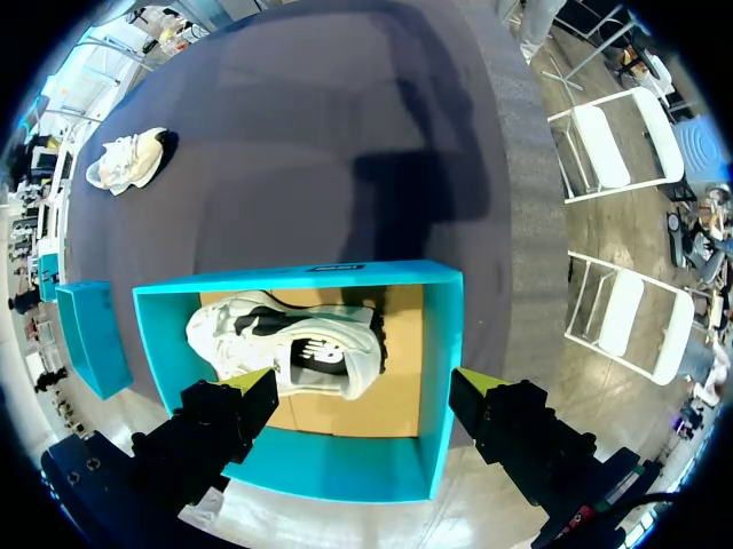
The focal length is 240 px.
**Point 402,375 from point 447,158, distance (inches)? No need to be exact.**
12 in.

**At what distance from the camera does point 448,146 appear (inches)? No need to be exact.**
11 in.

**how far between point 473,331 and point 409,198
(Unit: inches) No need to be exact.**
8 in.

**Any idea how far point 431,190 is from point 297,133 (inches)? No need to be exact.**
8 in.

